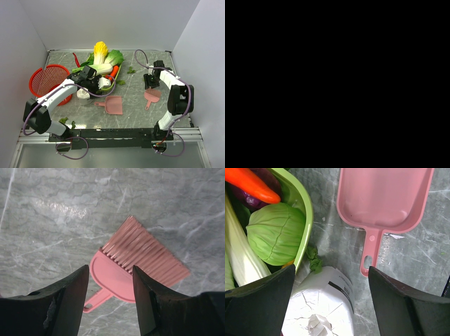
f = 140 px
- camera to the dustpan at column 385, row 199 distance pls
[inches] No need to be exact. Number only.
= 9
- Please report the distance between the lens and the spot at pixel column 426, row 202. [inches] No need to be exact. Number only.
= 9
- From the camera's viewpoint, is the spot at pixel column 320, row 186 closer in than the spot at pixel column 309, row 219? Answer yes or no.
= no
